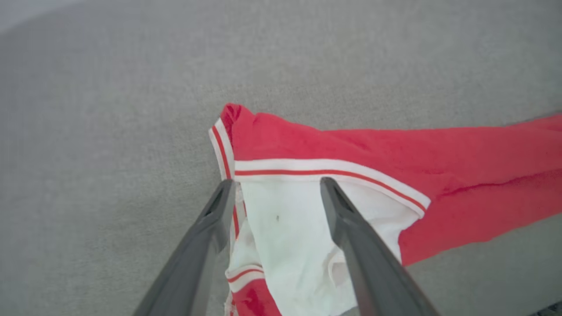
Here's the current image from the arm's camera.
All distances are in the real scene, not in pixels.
> distance the spot at (111,170) and the spot at (266,62)
Roughly is fine.
19 cm
> Please give distance of the spot at (272,259) from the spot at (423,267). Roughly is fine.
14 cm
> Compute the norm of the vector from the spot at (480,98) to the spot at (56,189). Roughly is fine.
44 cm
> Note to self: check how much farther the spot at (56,189) is from the camera than the spot at (272,259). Roughly is fine.
3 cm
> From the camera's point of view, is the spot at (266,62) or the spot at (423,267) farther away?
the spot at (266,62)
> Give the depth of the spot at (480,98) relative to the camera. Roughly is fine.
22 cm
> What is the distance between the camera and the spot at (111,170)? Roughly is fine.
20 cm
> Depth to the spot at (185,39), please. Roughly is fine.
23 cm
